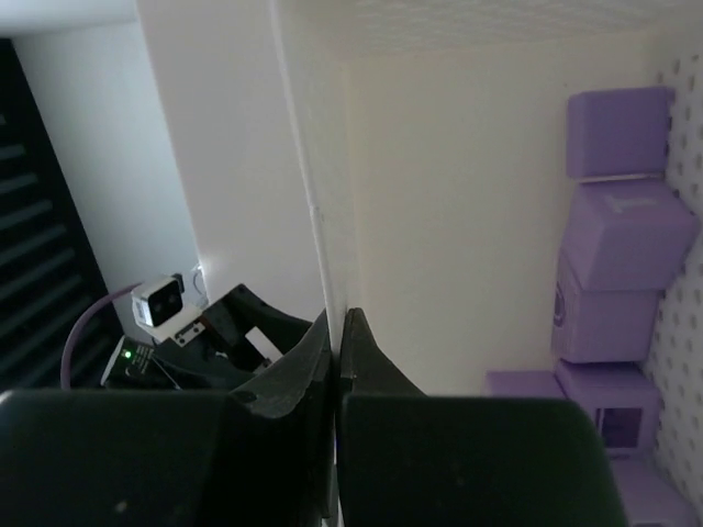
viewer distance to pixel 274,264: 0.88m
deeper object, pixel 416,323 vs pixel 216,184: Pixel 216,184
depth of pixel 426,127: 0.19m
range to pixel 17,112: 1.82m
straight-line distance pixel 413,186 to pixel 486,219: 0.04m
